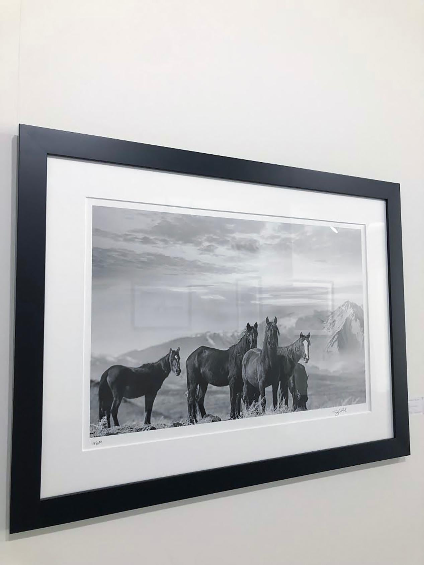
Input: Is the white inner border's width under 0.97 m?
Output: yes
Input: Is the black and white photograph near (x=221, y=316)'s width under 0.4 m?
Output: no
Input: Is the framed photograph near (x=196, y=326)'s width under 0.34 m?
Output: no
Input: Is the black picture frame's width under 0.3 m?
Output: no
